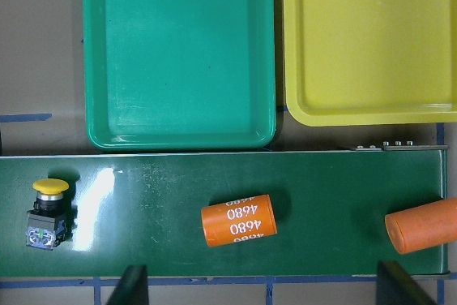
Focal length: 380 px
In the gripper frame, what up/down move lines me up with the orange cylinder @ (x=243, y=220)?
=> 2.7 inches down.
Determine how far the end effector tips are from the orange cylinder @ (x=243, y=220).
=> ~10.8 inches.
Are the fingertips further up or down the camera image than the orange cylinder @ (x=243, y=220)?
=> Down.
